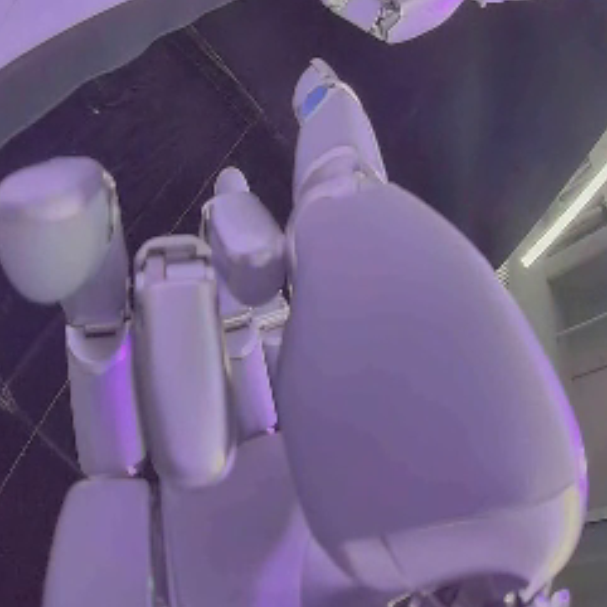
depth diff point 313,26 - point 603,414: -114.8 centimeters
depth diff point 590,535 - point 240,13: 30.0 centimeters
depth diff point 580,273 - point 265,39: 149.9 centimeters
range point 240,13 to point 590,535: 231.6 centimeters
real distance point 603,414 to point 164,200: 314.5 centimeters
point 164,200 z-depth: 81.6 centimeters
